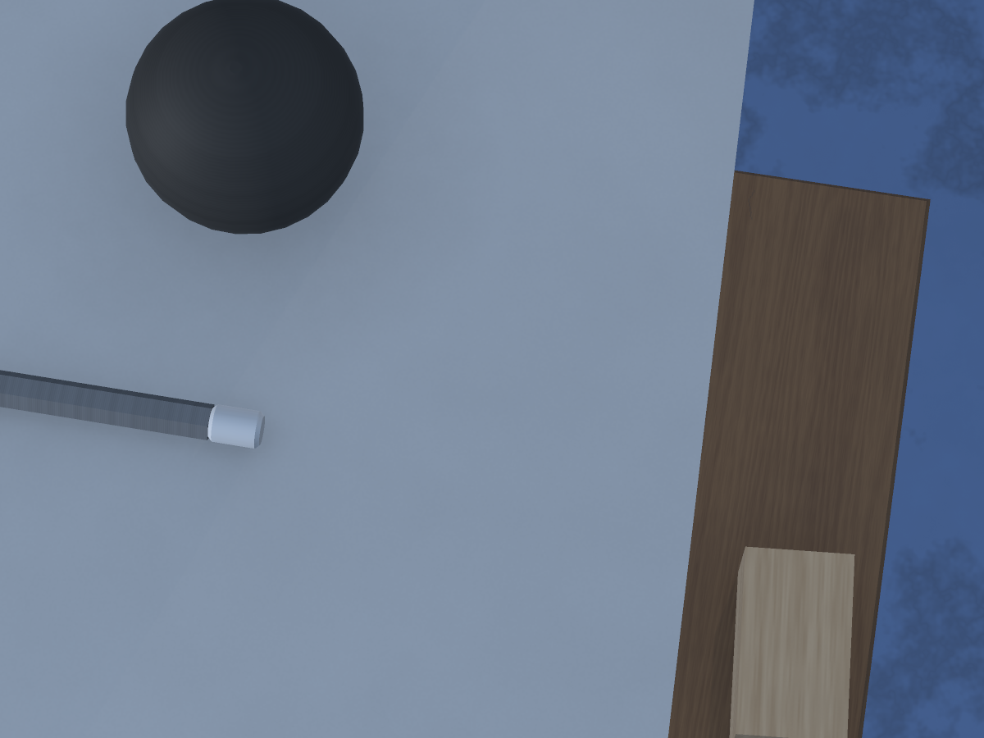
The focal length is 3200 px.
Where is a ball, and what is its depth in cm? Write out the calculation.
Position in the image: (244, 115)
Edge pixels: (126, 117), (362, 117)
Apparent span = 362 - 126 = 236 px
True span ≈ 5.5 cm
Depth = focal length × true span / apparent span = 3200 × 5.5 / 236 = 74.6 cm
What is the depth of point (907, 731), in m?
2.352
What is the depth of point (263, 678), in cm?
75.1
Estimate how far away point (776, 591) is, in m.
1.445
